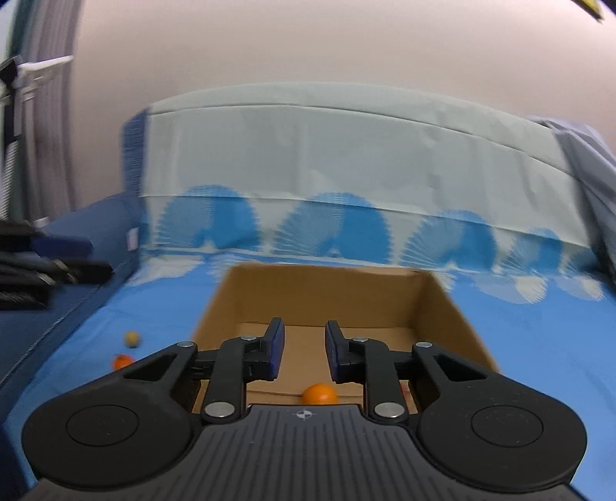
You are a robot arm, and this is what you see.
The distance of the surface at [506, 94] from the surface at [374, 210] is about 64.5cm.
Seen from the camera, the surface at [374, 215] lies at a depth of 64.0cm.
The surface at [495, 152] and the surface at [455, 243] sit about 27.0cm from each other.
The surface at [374, 255] has a depth from the camera of 66.5cm.
The distance of the surface at [374, 215] from the surface at [374, 255] is about 9.5cm.
